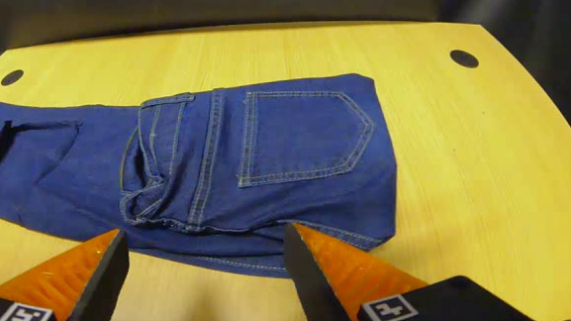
Who is nearer to the camera, the back pocket at column 304, row 133 or pixel column 157, row 274? Answer in a sentence.
=> Pixel column 157, row 274 is closer.
Who is nearer to the camera, pixel column 3, row 308 or pixel column 121, row 181? Answer in a sentence.
=> Pixel column 3, row 308 is closer.
Who is nearer to the camera, pixel column 145, row 177 or pixel column 117, row 22? Answer in a sentence.
=> Pixel column 145, row 177 is closer.
